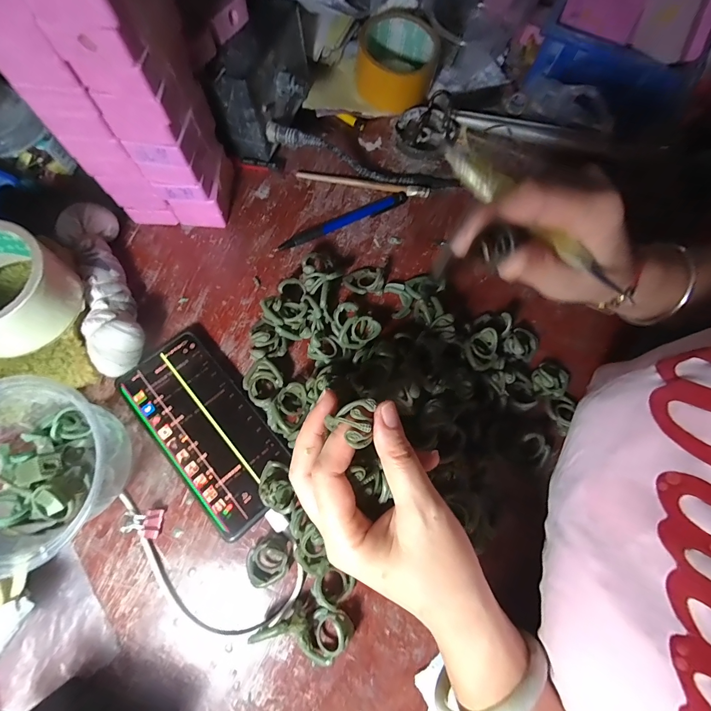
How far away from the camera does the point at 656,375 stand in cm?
19.2

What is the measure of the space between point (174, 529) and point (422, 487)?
20.3 centimetres

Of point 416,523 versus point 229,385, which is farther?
point 229,385

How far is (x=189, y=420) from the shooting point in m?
0.276

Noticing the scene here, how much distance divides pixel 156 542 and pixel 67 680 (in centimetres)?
9.0

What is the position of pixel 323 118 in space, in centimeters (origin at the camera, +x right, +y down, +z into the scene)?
(-3.6, -26.2, 37.9)

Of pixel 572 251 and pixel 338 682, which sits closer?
pixel 572 251

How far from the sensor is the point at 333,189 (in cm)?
36.3

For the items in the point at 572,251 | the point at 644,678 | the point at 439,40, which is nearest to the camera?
the point at 644,678

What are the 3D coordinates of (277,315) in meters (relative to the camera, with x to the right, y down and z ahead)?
(-0.065, -0.034, 0.286)

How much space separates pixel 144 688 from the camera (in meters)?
0.235

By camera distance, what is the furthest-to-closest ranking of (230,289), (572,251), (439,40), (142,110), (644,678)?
(439,40) > (230,289) > (142,110) > (572,251) > (644,678)

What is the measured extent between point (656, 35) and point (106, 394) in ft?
2.097

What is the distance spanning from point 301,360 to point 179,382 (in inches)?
4.01

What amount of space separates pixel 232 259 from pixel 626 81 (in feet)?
1.493

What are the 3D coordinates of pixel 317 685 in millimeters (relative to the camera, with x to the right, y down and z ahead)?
(-26, 229, 238)

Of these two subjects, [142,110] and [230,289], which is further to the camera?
[230,289]

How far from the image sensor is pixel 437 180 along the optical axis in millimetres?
371

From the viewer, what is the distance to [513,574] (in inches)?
9.86

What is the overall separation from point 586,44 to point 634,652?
493 millimetres

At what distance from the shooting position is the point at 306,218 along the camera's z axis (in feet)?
1.150

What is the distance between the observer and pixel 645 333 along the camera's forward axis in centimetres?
29.6

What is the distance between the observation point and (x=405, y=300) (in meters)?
0.324
